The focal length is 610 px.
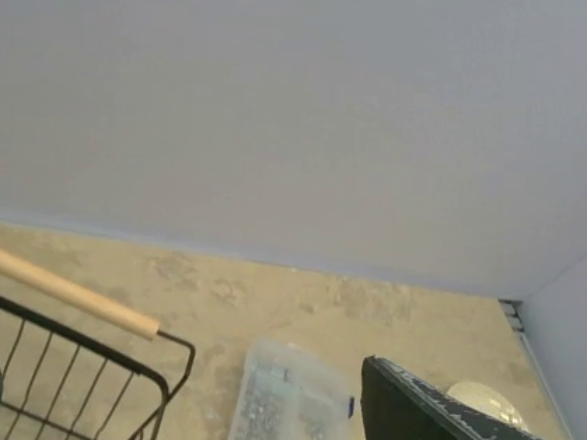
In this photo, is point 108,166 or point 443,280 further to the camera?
point 443,280

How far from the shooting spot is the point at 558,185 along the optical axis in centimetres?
90.7

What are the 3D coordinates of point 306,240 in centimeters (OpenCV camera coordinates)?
(1.5, 3.0, 88.8)

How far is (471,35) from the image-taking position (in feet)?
2.255

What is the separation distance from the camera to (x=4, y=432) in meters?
0.552

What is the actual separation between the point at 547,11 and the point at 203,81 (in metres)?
0.366

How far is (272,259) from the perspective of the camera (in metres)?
0.902

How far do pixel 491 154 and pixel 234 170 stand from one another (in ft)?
1.103

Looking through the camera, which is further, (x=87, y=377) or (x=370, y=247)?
(x=370, y=247)

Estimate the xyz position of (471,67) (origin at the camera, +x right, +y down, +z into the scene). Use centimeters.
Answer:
(19.4, -16.8, 72.2)

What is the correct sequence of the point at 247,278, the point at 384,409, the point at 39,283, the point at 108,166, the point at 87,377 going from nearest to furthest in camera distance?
the point at 384,409 < the point at 39,283 < the point at 87,377 < the point at 108,166 < the point at 247,278

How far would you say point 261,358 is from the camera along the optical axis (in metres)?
0.736

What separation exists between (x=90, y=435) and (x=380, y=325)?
0.472 m

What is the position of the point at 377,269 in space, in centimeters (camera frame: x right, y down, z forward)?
(12.8, 8.0, 97.5)

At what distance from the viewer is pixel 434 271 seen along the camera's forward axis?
39.78 inches

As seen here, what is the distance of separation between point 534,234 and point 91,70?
0.708 meters

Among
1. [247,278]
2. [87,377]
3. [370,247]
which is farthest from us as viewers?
[370,247]

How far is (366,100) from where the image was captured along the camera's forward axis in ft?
2.369

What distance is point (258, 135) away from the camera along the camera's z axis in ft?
2.377

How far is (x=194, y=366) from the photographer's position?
2.337 ft

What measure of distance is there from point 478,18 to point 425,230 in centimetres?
33.5

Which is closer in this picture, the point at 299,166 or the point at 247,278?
the point at 299,166
